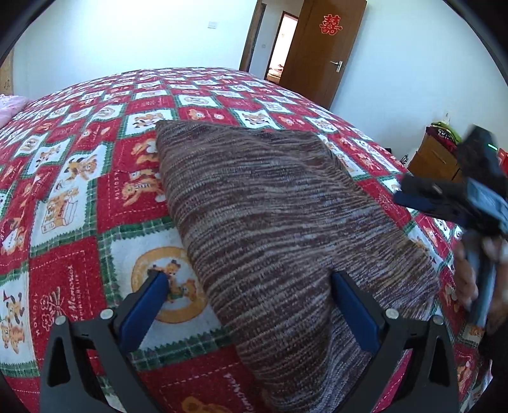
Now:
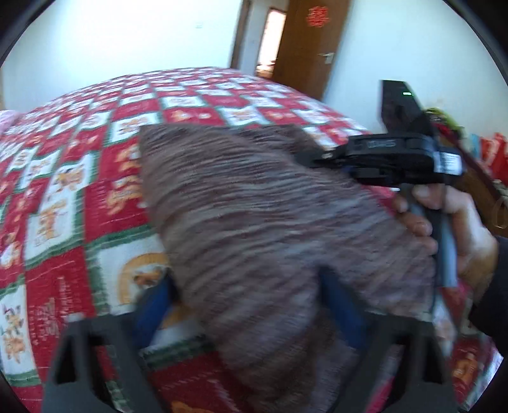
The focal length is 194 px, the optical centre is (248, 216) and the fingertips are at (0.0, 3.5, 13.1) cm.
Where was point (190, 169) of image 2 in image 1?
[213, 167]
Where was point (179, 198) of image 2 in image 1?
[203, 196]
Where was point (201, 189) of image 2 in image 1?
[225, 188]
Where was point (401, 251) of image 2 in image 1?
[404, 259]
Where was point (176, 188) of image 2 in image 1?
[199, 186]
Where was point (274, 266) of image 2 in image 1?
[293, 266]
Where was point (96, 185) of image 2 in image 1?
[110, 176]
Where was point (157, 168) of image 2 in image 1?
[178, 164]
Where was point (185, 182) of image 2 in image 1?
[208, 180]
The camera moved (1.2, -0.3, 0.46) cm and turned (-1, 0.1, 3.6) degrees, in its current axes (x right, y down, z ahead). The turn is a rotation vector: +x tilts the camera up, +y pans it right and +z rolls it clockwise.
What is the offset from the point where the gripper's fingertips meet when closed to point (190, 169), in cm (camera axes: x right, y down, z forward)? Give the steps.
Same point in image 1: (213, 167)
Lens distortion: too large to triangulate
Depth by eye: about 12.8 cm
Right of the camera: about -4.1 cm
Down from the camera: about -3.3 cm
From the fingertips = (right, down, depth) - fingertips = (-4.1, -3.3, 12.8) - (0.0, 3.5, 13.1) = (-4.1, -6.8, -0.3) cm
Between the fingers? no
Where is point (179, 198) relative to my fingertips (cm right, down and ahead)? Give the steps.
Same point in image 1: (203, 196)
Lens distortion: small
Corrected for the turn = (203, 196) rotated by (1, -0.1, -3.6) degrees = (201, 195)
Disparity in x = 201 - 179 = 22 px
Pixels from centre = 201 - 248 = -47 px
Depth = (focal length * move right - pixels from centre * move ahead) / disparity = (194 * 1.2 - (-47) * 0.46) / 22 = (232.8 - (-21.62)) / 22 = 254.42 / 22 = 11.6 cm
Right of the camera: about -4.3 cm
Down from the camera: about -1.1 cm
From the fingertips = (right, down, depth) - fingertips = (-4.3, -1.1, 11.6) - (0.0, 3.5, 13.1) = (-4.3, -4.6, -1.5) cm
Between the fingers? no
